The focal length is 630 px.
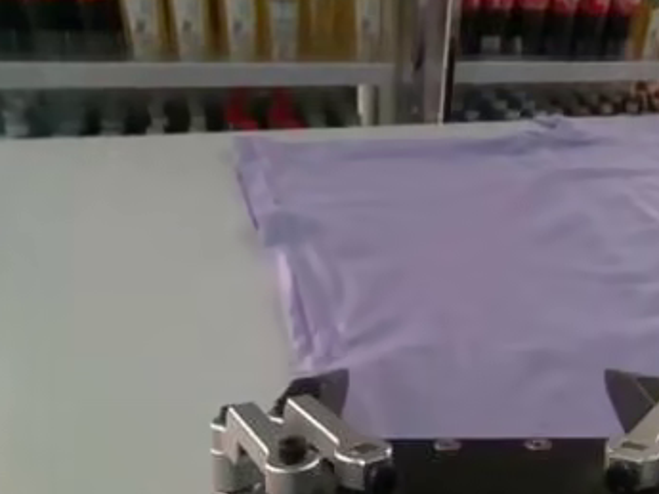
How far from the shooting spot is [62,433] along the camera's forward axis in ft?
0.972

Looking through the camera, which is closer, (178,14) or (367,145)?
(367,145)

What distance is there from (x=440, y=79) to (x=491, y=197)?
0.603 metres

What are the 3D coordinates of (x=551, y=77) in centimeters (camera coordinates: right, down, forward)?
(44.0, -33.9, 119.3)

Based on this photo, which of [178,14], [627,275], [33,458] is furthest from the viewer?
[178,14]

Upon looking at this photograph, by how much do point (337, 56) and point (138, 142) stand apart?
635 millimetres

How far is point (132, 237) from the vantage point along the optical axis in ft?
1.434

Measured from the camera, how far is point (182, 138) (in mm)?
583

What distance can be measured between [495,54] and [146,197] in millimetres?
896

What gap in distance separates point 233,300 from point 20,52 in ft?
2.772

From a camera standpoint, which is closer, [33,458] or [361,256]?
[33,458]

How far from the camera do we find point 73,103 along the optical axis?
1277 mm

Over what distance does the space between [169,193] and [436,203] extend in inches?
7.84

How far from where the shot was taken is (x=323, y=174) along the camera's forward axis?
1.722 ft

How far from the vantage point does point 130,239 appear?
1.427ft

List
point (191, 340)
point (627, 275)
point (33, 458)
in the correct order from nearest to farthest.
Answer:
point (33, 458) → point (191, 340) → point (627, 275)

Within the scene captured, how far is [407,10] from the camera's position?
1.050 meters

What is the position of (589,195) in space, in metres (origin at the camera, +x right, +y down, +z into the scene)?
(0.219, -0.043, 0.504)

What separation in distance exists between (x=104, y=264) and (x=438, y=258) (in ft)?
0.678

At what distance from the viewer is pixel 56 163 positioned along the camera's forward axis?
1.744 ft

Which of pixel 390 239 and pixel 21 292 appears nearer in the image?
pixel 21 292

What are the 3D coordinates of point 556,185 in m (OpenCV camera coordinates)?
(0.195, -0.052, 0.517)

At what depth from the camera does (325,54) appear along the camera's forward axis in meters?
1.125
